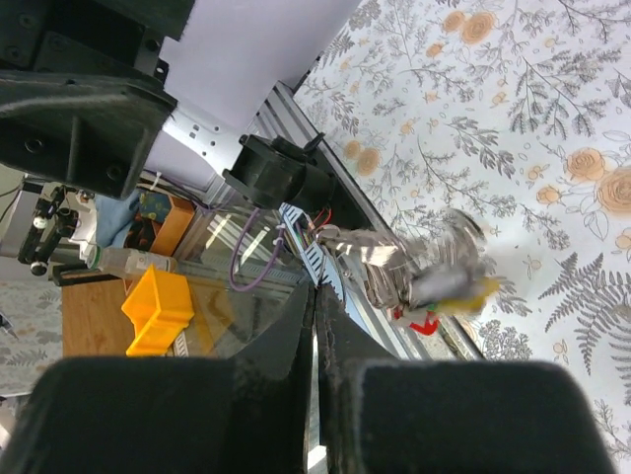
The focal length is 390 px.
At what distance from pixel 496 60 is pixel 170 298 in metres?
0.649

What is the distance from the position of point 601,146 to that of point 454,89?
179 mm

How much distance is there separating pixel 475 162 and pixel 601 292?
0.175 metres

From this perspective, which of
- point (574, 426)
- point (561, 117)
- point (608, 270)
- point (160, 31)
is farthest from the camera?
point (561, 117)

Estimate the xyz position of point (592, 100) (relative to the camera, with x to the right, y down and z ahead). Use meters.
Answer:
(0.249, -0.128, 0.347)

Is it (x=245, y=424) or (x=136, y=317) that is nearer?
(x=245, y=424)

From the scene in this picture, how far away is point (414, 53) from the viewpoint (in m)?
0.513

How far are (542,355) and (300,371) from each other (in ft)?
1.100

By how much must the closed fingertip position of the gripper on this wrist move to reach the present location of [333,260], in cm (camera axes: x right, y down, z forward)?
(2.1, 0.7, 37.7)

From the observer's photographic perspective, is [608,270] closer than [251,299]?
Yes

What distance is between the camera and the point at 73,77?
0.400ft

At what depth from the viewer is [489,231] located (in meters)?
0.385

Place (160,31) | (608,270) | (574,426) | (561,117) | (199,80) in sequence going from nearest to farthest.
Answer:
(574,426), (160,31), (608,270), (561,117), (199,80)

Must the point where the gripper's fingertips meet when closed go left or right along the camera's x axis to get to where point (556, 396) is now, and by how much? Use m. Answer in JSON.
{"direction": "right", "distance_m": 0.021}

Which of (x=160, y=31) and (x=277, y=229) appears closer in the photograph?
(x=160, y=31)

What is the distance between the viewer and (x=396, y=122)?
506 millimetres

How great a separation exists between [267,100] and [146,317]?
0.510m

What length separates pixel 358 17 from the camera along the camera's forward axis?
2.026 ft

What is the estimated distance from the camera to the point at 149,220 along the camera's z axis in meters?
0.874

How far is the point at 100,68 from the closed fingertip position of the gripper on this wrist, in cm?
13.8

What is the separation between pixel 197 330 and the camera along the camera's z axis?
737mm

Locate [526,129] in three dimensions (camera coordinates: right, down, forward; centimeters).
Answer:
(20.8, -11.1, 38.2)

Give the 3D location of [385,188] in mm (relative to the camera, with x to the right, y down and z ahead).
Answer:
(85, -68, 492)

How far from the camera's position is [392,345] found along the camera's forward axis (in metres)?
0.431

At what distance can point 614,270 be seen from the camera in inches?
12.04

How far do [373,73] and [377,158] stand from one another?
142 mm

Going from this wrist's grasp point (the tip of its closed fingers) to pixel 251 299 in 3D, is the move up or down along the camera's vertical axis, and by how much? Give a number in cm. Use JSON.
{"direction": "down", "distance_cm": 7.8}
